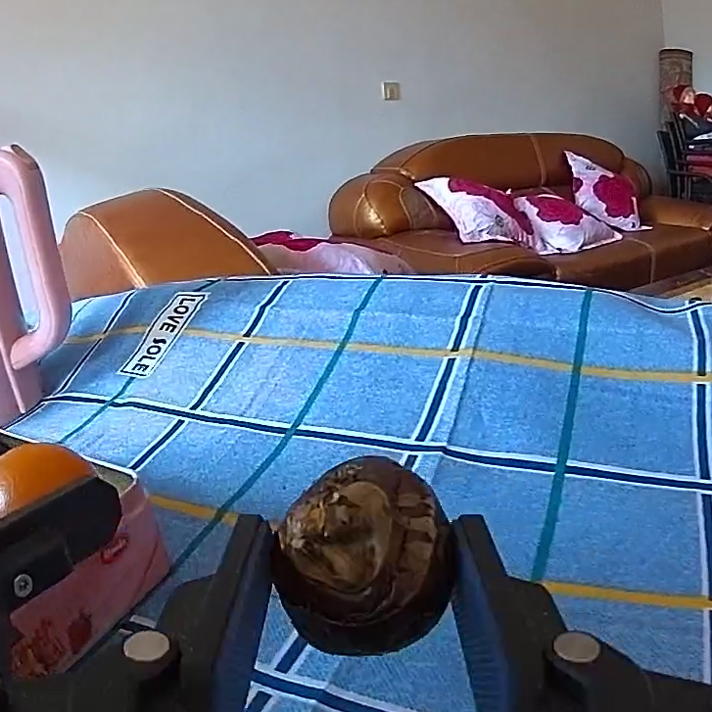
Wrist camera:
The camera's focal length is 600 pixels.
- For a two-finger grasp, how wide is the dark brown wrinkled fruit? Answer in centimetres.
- 3.4 centimeters
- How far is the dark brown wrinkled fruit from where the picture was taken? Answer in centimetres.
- 10.3 centimeters
